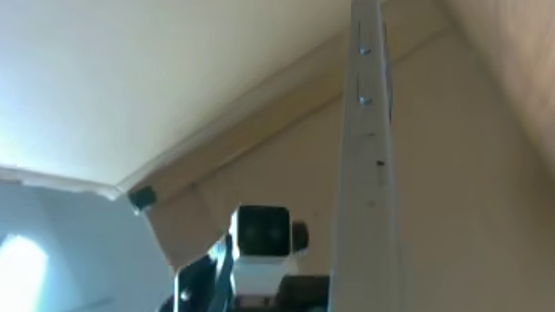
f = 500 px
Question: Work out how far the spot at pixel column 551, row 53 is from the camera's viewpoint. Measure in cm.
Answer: 44.8

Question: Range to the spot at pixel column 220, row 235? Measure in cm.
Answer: 106.1

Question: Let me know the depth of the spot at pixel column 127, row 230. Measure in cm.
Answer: 360.7

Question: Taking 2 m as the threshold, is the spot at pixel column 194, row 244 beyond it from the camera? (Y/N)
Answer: N.

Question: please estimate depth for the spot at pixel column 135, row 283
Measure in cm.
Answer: 351.5

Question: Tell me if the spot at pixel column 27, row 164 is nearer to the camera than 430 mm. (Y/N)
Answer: N.

